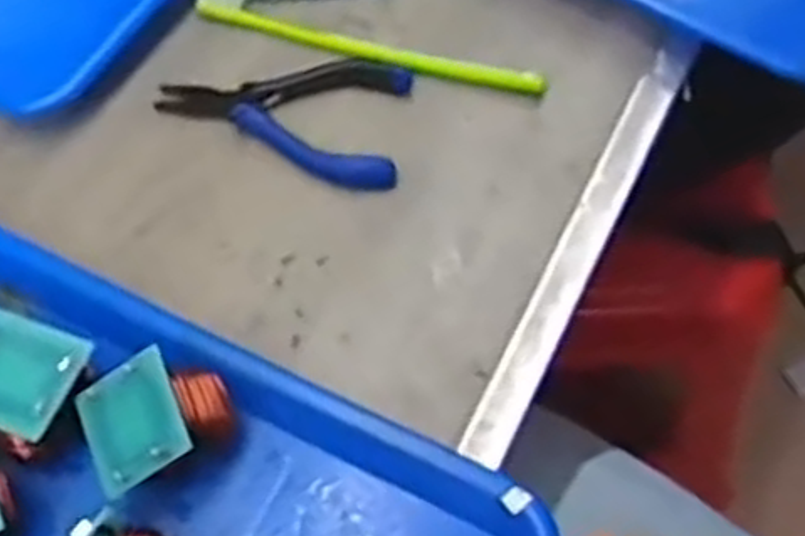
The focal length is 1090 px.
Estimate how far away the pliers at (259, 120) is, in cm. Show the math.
Edges: (155, 107), (413, 78)
Actual span across the line of sight: about 13.0 cm
Span in pixels = sqrt((413 - 155)^2 + (107 - 78)^2) = 260 px
Distance = focal length * actual span / span in pixels = 1090 * 13.0 / 260 = 54.5 cm
